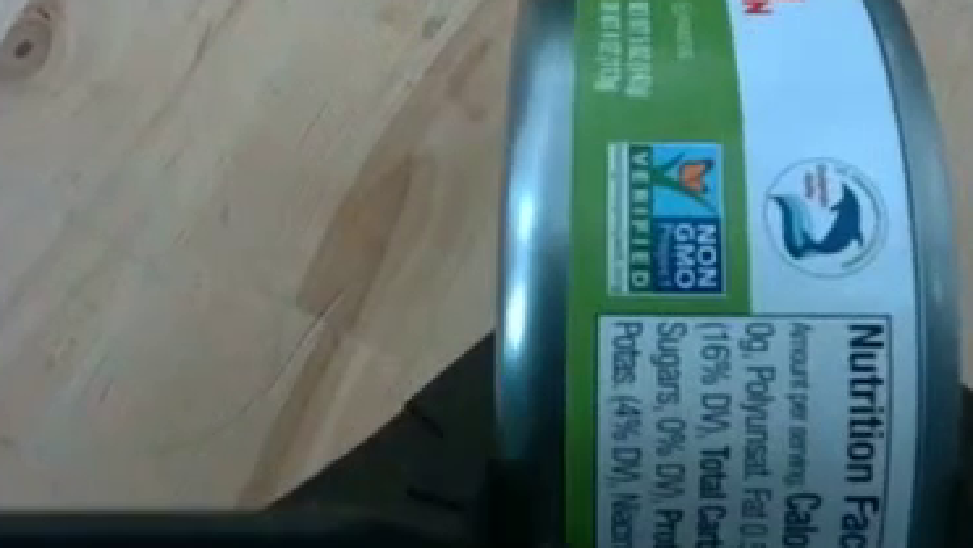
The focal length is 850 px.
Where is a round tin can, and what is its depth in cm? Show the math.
Pixel: (727, 297)
Endpoints: (499, 294), (955, 294)
Apparent span = 955 − 499 = 456 px
True span ≈ 3.5 cm
Distance from the camera = focal length × true span ÷ apparent span = 850 × 3.5 ÷ 456 = 6.5 cm
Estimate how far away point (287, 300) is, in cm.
14.0
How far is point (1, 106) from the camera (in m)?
0.14
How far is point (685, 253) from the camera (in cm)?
6.5
